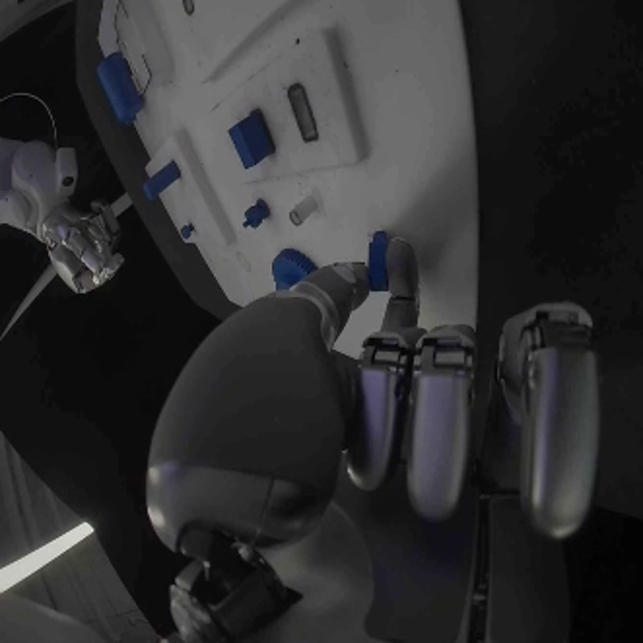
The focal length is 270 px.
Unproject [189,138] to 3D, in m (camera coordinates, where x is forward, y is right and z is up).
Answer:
(0.204, -0.123, 0.131)

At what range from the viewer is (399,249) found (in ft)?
0.38

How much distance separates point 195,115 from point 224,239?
105mm

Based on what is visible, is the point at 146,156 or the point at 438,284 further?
the point at 146,156

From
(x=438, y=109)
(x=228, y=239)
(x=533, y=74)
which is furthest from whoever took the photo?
(x=228, y=239)

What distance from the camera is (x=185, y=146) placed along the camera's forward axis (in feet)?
0.67

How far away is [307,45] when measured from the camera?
86 millimetres

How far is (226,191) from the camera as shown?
8.72 inches

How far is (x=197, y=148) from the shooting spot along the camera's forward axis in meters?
0.21

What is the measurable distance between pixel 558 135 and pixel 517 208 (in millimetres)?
32

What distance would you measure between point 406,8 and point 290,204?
0.13 metres

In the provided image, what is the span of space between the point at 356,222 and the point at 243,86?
0.296 ft

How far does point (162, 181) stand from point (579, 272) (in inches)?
12.29

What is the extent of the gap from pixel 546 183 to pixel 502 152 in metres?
0.02

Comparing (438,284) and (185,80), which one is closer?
(438,284)

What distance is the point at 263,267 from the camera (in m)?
0.27

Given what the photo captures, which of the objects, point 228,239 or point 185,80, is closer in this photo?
point 185,80

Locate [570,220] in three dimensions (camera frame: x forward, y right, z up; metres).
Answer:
(0.073, 0.099, 0.031)

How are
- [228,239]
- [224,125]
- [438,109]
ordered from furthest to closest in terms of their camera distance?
[228,239] > [224,125] > [438,109]

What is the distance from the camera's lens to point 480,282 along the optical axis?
0.12 m

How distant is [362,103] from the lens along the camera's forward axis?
99 mm

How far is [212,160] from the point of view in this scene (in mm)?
204

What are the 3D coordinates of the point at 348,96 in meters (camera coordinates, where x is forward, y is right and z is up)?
(0.097, 0.011, 0.077)
